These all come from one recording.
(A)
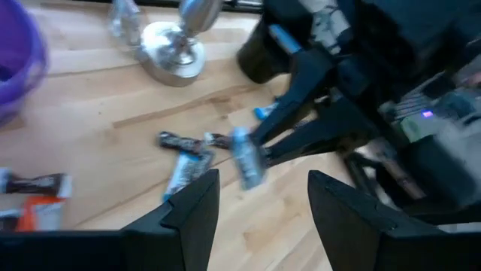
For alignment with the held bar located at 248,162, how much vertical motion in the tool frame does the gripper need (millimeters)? Up by 3 millimeters
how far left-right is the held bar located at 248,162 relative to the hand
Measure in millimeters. Left by 7 millimeters
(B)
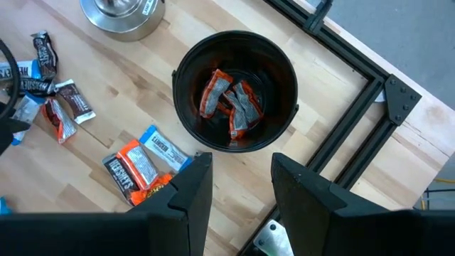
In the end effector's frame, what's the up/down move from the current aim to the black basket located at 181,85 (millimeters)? Up by 2 millimeters
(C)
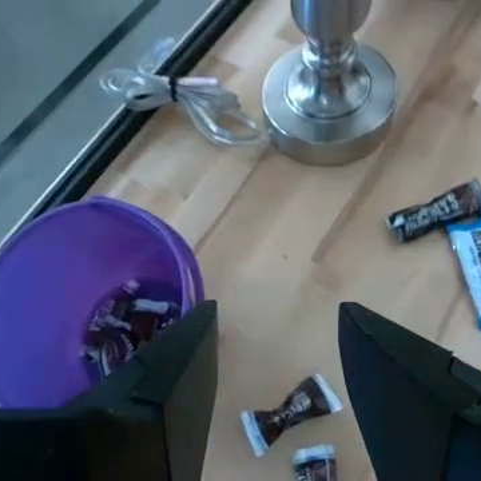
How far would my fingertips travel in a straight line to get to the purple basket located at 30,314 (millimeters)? 271 millimeters
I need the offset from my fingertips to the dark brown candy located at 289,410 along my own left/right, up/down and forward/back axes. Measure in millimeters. Right by 25 millimeters, down by 166 millimeters, forward by 159 millimeters
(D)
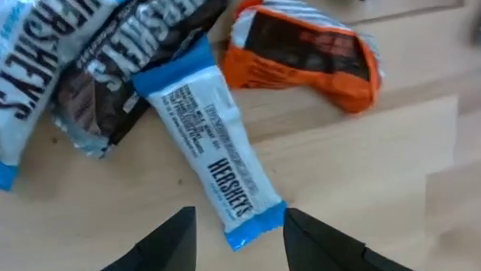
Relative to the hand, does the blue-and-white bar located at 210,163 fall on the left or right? Left
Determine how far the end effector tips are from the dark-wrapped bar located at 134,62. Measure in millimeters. 68 millimeters
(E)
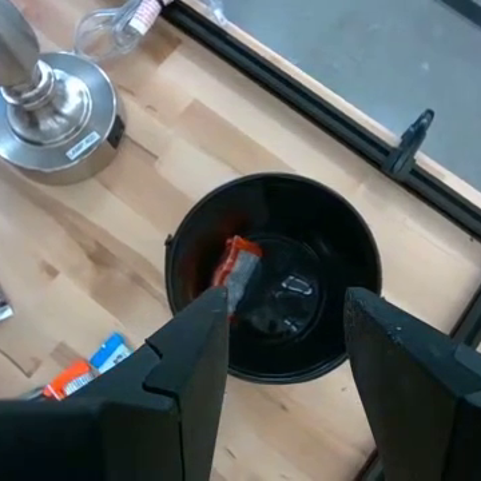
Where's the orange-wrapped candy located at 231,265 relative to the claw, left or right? Left
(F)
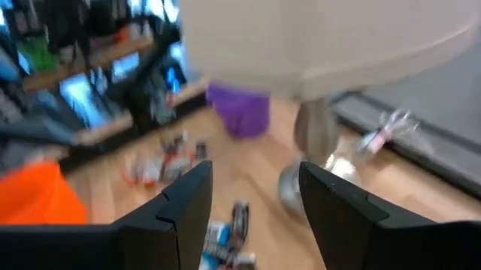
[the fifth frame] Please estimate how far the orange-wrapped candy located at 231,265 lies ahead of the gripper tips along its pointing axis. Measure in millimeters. 265 millimeters
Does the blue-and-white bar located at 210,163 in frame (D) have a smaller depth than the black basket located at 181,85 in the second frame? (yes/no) Yes
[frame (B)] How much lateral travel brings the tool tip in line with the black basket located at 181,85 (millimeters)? Left by 68 millimeters
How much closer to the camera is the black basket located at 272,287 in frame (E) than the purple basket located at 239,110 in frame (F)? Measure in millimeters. 90 millimeters
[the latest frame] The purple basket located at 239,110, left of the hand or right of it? Left
